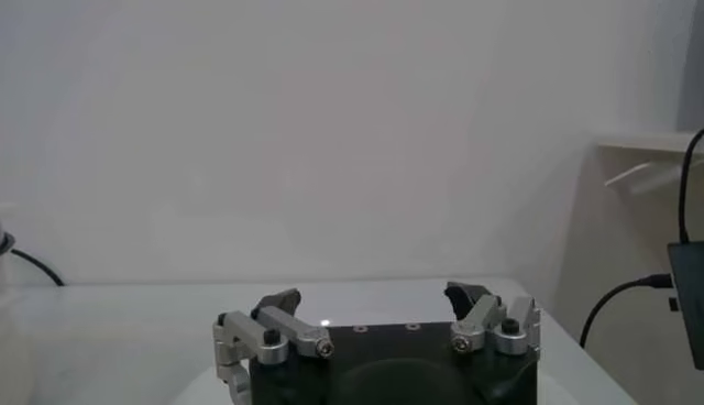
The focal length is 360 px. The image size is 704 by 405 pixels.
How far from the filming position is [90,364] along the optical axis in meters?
0.38

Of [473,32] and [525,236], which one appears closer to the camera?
[473,32]

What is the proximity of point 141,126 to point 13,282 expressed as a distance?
0.35 m

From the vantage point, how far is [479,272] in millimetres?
577

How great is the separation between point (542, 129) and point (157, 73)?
55.6cm

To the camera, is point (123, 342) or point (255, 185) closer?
point (123, 342)

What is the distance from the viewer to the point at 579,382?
338 mm

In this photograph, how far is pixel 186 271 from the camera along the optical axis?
0.58m

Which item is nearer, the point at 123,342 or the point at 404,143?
the point at 123,342

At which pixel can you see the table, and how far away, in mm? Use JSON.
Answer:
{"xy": [133, 331], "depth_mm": 444}

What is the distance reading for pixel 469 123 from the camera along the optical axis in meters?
0.52

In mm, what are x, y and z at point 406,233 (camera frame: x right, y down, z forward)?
(79, 38, 563)

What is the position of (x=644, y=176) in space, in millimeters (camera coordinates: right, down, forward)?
(393, -44, 488)

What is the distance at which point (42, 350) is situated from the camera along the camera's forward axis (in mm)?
411

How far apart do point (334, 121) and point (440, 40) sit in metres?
0.18

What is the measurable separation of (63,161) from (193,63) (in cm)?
25.8

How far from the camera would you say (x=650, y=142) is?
1.369 feet

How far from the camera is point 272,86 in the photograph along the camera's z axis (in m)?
0.51
